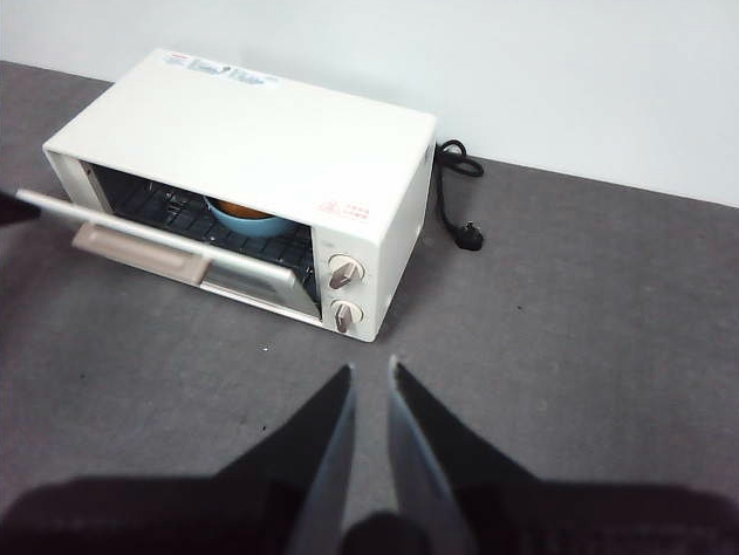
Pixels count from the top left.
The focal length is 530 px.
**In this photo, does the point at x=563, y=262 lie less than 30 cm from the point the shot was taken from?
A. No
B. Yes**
A

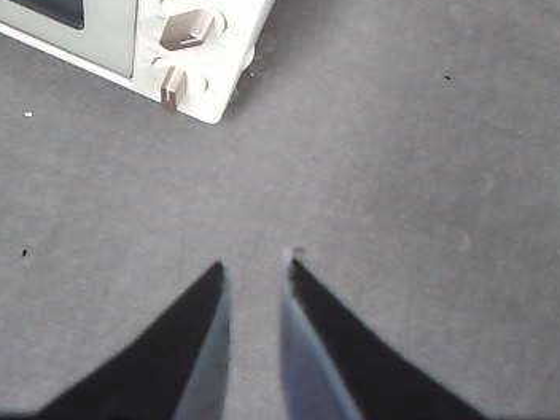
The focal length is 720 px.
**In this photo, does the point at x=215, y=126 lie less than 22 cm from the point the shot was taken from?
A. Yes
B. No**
B

